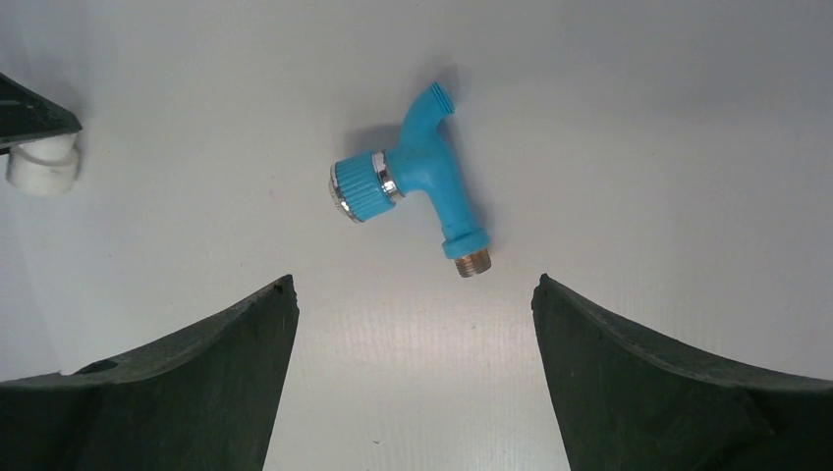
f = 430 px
If the robot pushed the blue faucet at (377, 176) sideways toward the white fitting at (41, 174), would it push to the left or right, as seen by the camera?

left

In standard pixel coordinates, does the blue faucet at (377, 176) have a smaller x-coordinate than the white fitting at (41, 174)?

no

